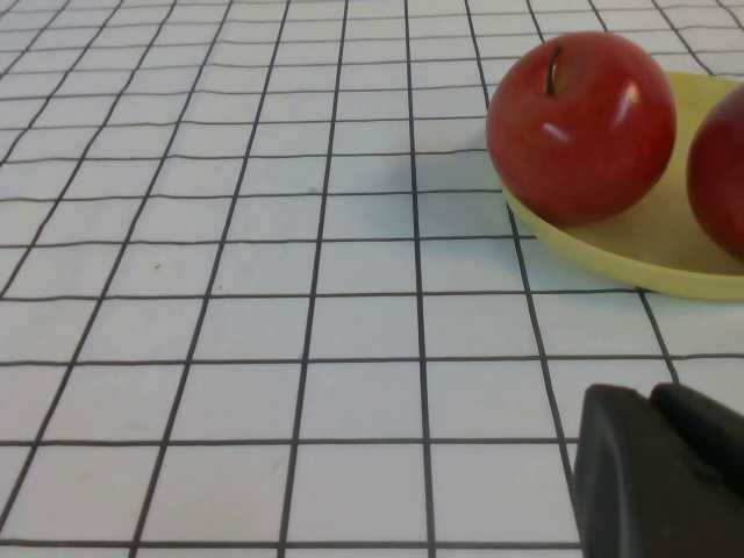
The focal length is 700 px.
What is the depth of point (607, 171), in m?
0.295
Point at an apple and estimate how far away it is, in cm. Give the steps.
Pixel: (582, 119)
Edge pixels: (541, 44), (624, 209)
Span in the image = √((624 − 541)² + (209 − 44)²) = 185 px
Real span ≈ 8.1 cm
Depth = focal length × real span ÷ span in the image = 700 × 8.1 ÷ 185 = 30.6 cm
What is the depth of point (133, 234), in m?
0.361
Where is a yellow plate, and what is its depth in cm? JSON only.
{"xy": [652, 247], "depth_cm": 32.4}
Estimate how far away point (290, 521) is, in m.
0.238
